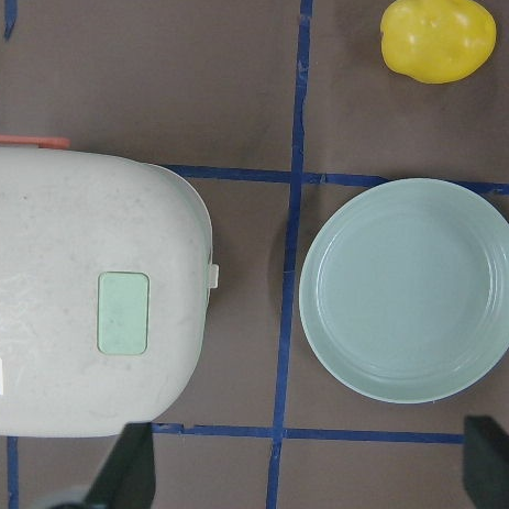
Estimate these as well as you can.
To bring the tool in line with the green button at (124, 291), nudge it left.
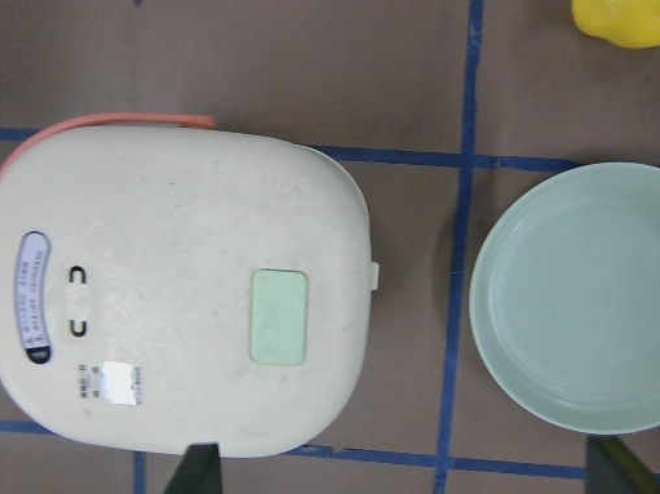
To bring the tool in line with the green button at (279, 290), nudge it left.
